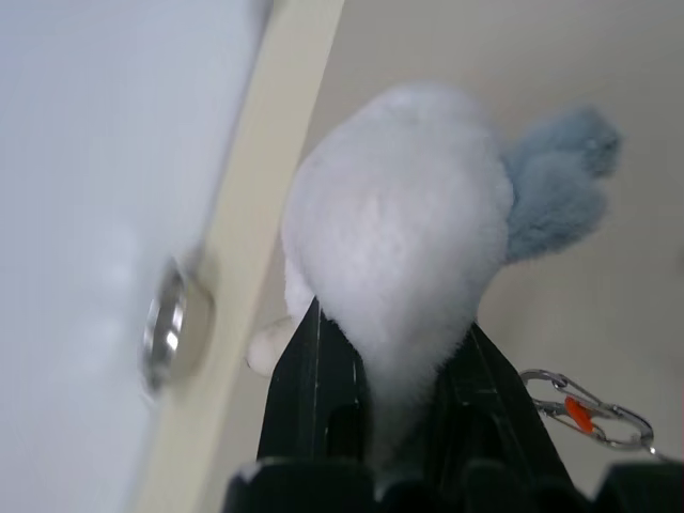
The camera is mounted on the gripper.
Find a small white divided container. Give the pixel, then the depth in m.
I can't spot any small white divided container.
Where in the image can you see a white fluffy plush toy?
[394, 213]
